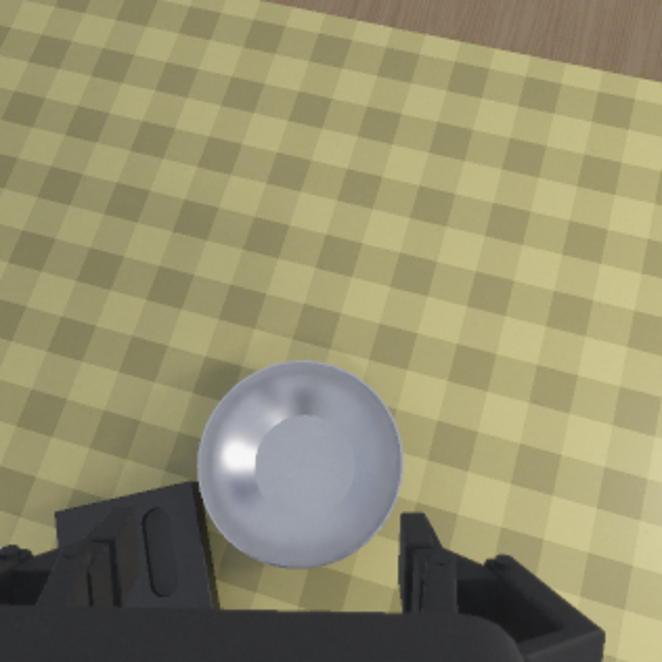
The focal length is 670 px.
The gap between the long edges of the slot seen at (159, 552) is 0.6 in.
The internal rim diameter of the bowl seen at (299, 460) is 4.1 in.
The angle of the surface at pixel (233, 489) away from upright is 52°.
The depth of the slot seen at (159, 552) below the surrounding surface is 0.2 in.
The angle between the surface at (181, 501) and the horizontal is 0°.
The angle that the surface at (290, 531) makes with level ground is 34°.
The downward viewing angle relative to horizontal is 73°.
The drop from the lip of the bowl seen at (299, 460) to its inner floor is 1.0 in.
